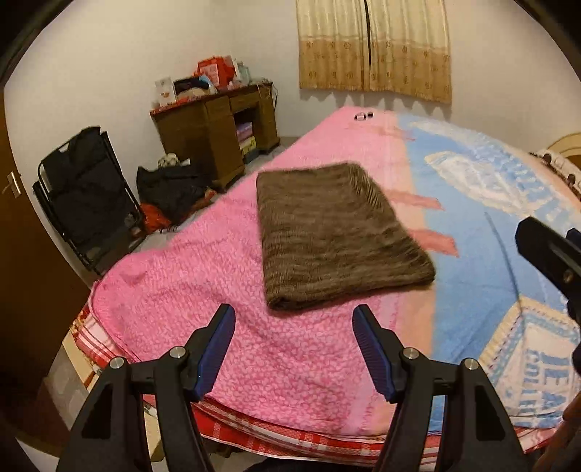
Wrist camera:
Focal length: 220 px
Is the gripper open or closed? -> It is open.
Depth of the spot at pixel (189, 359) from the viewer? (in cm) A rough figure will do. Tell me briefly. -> In this image, the depth of the spot at pixel (189, 359) is roughly 7 cm.
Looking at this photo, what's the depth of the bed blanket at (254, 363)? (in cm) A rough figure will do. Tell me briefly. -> Looking through the camera, the bed blanket at (254, 363) is about 17 cm away.
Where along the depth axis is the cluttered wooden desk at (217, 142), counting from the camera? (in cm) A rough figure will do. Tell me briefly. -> The cluttered wooden desk at (217, 142) sits 133 cm from the camera.
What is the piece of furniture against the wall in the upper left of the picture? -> It is a brown wooden desk with items on top.
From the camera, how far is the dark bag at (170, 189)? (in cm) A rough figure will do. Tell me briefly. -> The dark bag at (170, 189) is at a depth of 126 cm.
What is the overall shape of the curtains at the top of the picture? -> Roughly rectangular
